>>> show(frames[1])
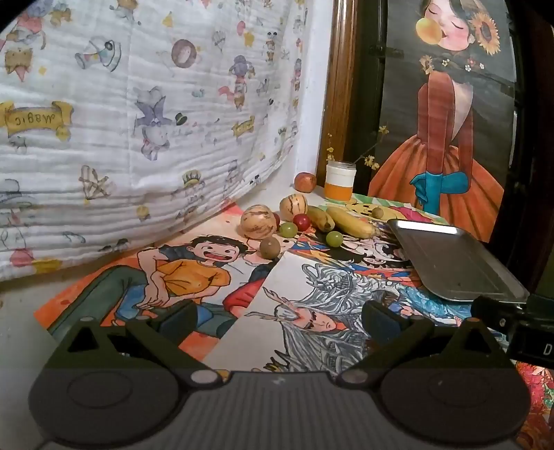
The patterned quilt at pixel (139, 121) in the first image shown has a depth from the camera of 198 mm.
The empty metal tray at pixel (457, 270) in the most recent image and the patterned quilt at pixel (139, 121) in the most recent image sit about 472 mm from each other.
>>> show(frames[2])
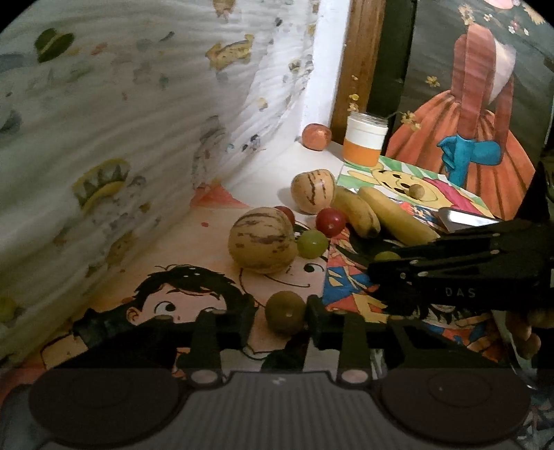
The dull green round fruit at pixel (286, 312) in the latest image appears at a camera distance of 148 mm.
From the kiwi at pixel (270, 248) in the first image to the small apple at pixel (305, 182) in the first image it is 451 mm.
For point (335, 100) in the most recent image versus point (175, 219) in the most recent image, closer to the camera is point (175, 219) in the most recent image.
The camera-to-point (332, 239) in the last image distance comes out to 258 mm.
